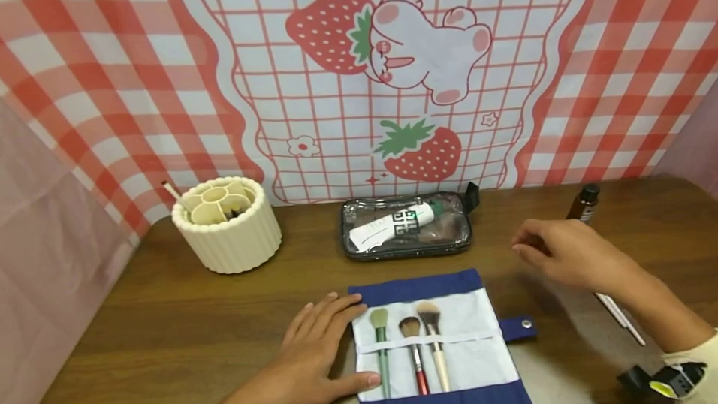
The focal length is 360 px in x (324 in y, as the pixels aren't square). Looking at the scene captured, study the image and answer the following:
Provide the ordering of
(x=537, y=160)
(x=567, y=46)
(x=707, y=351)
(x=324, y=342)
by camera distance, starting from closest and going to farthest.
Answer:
(x=707, y=351), (x=324, y=342), (x=567, y=46), (x=537, y=160)

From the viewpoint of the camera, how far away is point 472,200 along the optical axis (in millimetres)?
578

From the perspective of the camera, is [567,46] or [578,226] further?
[567,46]

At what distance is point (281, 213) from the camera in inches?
26.66

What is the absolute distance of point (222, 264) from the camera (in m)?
0.551

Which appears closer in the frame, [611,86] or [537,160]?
[611,86]

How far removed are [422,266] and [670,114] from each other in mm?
503

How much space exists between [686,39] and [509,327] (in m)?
0.515

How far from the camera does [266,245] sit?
1.844ft

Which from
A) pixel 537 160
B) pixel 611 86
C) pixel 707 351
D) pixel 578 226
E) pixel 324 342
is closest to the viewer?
pixel 707 351

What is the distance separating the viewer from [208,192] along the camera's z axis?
527 mm

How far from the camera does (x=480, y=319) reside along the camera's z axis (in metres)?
0.456

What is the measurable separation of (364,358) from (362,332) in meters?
0.037

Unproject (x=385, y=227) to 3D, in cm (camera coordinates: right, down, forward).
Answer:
(4.4, 4.6, 57.7)

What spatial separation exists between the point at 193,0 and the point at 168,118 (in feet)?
0.629

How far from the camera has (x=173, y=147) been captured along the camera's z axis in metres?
0.581

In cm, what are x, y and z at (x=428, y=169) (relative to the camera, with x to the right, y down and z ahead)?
(12.2, -6.2, 61.4)

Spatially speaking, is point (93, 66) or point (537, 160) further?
point (537, 160)

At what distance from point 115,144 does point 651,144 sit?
873mm

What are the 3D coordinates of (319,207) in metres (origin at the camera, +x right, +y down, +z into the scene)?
(-0.070, 0.013, 0.671)

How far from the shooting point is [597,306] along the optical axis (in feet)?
1.493

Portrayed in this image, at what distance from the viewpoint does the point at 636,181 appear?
65.2cm

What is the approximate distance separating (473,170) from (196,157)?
0.454m
